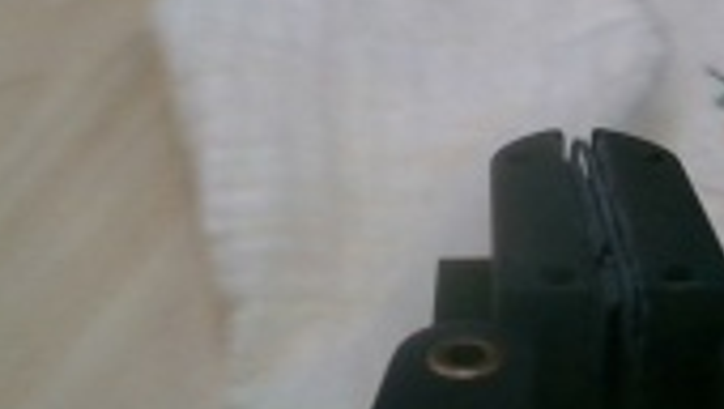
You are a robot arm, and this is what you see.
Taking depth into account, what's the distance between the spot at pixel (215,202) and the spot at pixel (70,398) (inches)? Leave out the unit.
1.8
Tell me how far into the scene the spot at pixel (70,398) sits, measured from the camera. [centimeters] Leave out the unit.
17.3
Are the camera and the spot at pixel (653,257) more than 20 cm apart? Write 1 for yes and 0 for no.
0
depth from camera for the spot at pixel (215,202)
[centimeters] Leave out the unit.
19.1
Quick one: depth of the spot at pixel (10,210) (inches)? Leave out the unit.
7.7
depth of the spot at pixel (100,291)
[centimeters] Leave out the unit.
18.4
